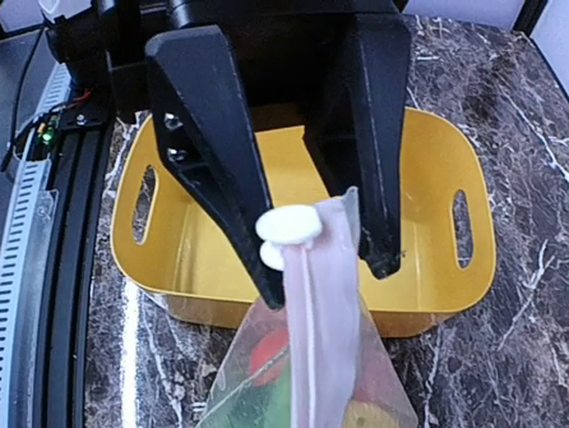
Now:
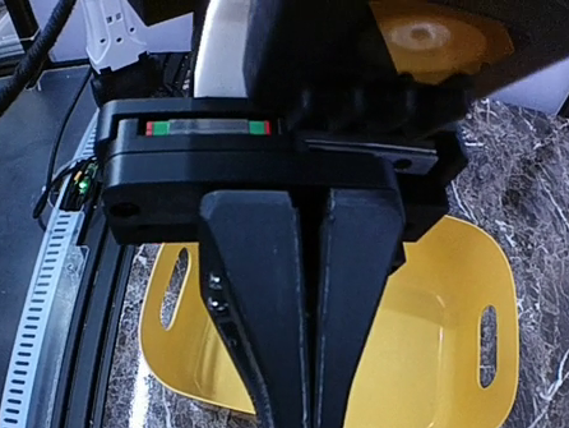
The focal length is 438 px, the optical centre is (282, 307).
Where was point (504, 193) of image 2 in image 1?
[463, 99]
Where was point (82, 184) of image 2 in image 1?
[46, 136]
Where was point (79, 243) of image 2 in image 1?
[48, 188]
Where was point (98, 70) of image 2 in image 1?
[53, 20]
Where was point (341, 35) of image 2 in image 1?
moved
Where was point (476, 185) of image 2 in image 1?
[434, 94]
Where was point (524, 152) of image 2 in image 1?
[481, 63]
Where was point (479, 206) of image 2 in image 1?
[439, 112]
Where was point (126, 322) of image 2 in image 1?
[101, 253]
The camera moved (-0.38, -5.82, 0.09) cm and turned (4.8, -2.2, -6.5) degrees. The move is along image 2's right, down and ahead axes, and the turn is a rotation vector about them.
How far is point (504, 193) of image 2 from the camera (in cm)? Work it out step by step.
Match in image 1: (463, 99)
Lens distortion: too large to triangulate
Depth ~ 55.6 cm
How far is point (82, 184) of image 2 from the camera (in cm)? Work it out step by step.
Match in image 1: (46, 136)
Lens distortion: too large to triangulate
Depth ~ 53.3 cm
